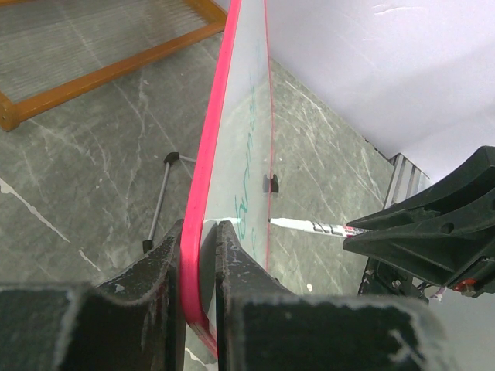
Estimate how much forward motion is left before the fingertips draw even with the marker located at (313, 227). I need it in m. 0.072 m in the pointing direction.
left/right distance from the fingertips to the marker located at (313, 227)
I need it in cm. 8.6 cm to the right to line up with the marker located at (313, 227).
